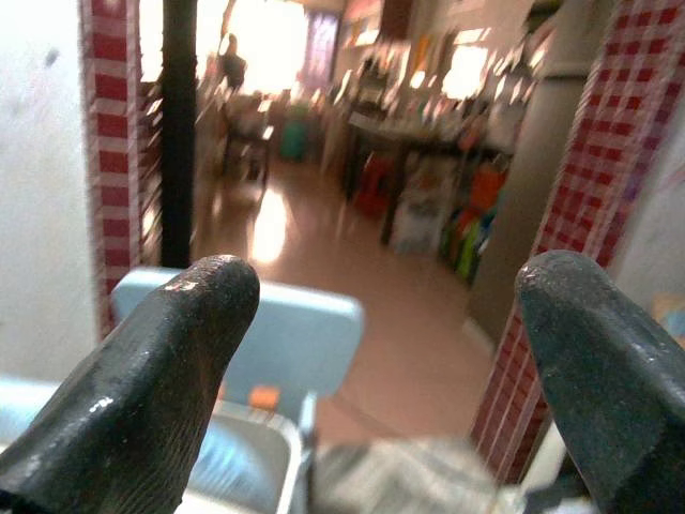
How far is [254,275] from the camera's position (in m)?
0.103

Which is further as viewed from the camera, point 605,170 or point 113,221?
point 605,170

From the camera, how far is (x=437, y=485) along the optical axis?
113.0 cm

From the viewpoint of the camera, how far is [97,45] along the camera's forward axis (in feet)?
1.890

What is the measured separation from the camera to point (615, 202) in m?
0.898

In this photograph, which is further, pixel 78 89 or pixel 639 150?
pixel 639 150

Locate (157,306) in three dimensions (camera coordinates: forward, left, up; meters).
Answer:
(0.072, 0.031, -0.009)

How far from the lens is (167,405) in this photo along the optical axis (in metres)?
0.064

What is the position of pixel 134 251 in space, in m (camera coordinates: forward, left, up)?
(0.694, 0.338, 0.005)

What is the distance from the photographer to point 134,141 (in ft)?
2.066

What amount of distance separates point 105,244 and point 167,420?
715 millimetres

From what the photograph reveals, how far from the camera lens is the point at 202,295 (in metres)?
0.080

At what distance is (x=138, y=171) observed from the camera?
2.140 feet

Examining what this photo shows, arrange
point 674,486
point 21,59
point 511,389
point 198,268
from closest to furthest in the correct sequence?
1. point 674,486
2. point 198,268
3. point 21,59
4. point 511,389

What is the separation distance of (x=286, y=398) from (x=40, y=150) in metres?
0.547

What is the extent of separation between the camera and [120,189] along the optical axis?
2.148 ft

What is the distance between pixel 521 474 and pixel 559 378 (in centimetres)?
128.3

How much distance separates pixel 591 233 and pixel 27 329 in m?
1.126

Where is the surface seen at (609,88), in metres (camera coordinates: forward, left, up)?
(0.927, -0.584, 0.361)

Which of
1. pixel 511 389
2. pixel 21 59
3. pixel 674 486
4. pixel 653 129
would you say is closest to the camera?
pixel 674 486

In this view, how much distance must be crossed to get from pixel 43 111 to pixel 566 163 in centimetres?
105.3

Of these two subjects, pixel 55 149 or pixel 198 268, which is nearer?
pixel 198 268

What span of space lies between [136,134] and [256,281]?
62.0 centimetres
